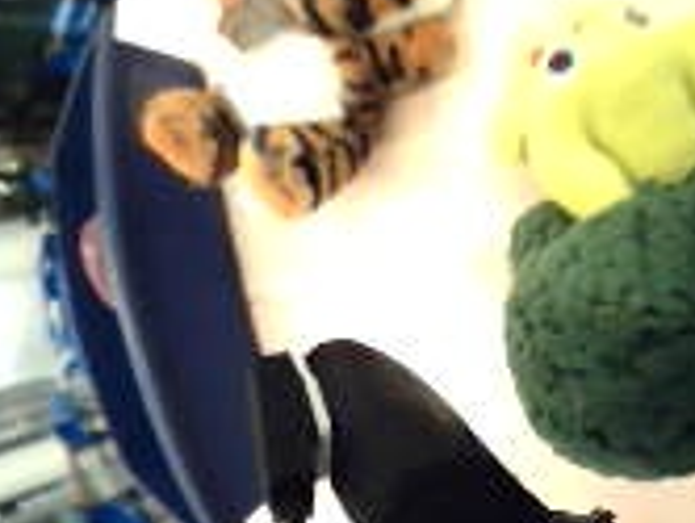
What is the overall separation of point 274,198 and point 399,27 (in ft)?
0.295

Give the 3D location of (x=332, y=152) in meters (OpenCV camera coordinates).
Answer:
(-0.005, -0.042, 0.121)

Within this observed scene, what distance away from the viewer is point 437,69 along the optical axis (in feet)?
0.415

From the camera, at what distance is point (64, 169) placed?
0.279 meters

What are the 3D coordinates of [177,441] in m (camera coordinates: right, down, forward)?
(-0.091, 0.102, 0.151)

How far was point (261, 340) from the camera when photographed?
0.237 metres

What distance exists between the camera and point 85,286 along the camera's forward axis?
297mm

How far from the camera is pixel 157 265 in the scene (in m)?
0.169

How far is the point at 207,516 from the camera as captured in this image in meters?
0.151

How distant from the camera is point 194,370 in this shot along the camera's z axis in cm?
17.9

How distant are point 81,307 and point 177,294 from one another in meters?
0.227

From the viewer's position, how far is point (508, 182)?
0.429 feet

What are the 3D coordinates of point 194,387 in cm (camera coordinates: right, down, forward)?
(-9.0, 7.7, 17.6)

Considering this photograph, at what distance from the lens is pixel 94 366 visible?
0.948 feet

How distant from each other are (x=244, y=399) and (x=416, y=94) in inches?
8.47

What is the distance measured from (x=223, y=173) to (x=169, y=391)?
124mm
